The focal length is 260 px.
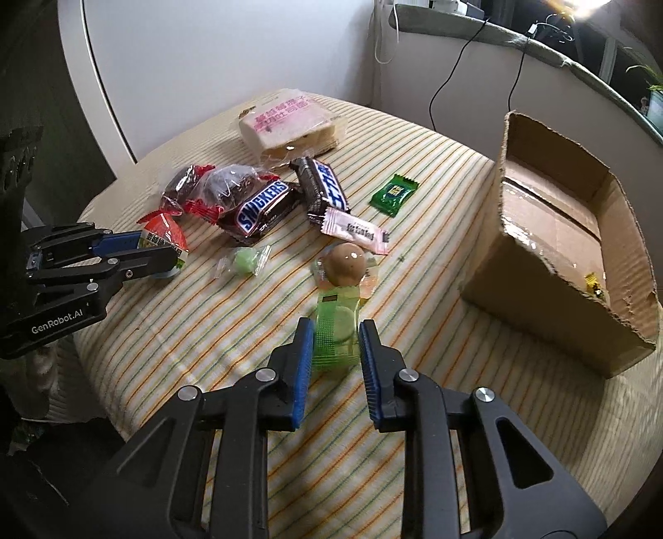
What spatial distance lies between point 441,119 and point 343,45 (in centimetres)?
29.6

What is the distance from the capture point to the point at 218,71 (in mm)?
309

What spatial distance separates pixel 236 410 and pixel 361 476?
3.25 inches

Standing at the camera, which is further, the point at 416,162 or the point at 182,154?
the point at 182,154

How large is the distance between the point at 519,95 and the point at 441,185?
417 millimetres

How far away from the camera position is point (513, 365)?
0.12 m

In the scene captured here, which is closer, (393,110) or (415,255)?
(415,255)

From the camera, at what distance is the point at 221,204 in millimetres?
169

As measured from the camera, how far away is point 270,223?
0.591 feet

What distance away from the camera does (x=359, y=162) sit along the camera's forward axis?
9.26 inches

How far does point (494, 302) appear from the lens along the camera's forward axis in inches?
5.22

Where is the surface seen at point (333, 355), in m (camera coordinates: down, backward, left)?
(0.044, -0.114, 0.000)

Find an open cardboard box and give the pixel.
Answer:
[559,249]

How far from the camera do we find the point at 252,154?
25.6 cm

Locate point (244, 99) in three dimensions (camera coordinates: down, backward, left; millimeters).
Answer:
(-302, -385, 164)

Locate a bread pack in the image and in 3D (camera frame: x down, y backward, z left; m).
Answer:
(291, 121), at (-0.141, -0.227, 0.042)

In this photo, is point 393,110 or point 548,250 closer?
point 548,250

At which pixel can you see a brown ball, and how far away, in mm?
[344, 262], 154 mm

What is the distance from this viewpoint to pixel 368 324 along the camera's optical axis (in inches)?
4.47

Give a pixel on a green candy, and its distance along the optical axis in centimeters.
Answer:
(245, 261), 15.4 centimeters

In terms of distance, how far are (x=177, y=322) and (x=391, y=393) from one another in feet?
0.45

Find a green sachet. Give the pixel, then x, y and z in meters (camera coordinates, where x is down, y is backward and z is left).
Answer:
[393, 194], at (-0.055, -0.200, -0.050)

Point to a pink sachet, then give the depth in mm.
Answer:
[357, 229], 171 mm
